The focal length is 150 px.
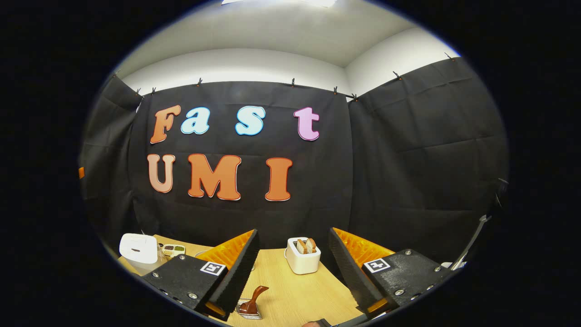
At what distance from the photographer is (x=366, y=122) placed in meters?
0.969

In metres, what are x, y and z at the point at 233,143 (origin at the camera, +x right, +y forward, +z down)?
(-0.367, 0.837, -0.159)

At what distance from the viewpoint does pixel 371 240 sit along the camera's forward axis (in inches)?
27.48

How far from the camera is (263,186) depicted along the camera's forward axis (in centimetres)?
85.3

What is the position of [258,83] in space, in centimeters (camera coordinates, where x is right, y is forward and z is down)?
(-26.1, 91.5, -70.9)

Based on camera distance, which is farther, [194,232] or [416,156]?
[194,232]

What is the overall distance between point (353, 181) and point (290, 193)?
0.474m

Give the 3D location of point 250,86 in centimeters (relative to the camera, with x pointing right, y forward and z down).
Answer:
(-31.4, 89.7, -67.8)

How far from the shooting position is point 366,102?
0.992m

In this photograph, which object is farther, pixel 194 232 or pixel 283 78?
pixel 283 78

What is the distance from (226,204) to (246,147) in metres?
0.415

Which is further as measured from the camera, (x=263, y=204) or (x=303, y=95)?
(x=303, y=95)

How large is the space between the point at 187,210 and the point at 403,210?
1.317 meters

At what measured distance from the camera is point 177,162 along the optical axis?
0.745m

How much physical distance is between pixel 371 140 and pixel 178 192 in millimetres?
1403

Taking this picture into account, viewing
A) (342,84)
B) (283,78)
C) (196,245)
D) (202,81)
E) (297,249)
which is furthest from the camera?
(342,84)

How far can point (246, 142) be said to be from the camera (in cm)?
85.5

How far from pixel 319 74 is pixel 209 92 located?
56.84 inches

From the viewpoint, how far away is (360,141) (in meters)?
1.012

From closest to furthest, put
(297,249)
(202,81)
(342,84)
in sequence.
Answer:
(297,249) < (202,81) < (342,84)

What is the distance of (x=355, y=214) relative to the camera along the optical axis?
35.24 inches

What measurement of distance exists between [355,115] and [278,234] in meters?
1.204

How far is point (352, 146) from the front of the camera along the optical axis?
1.044m
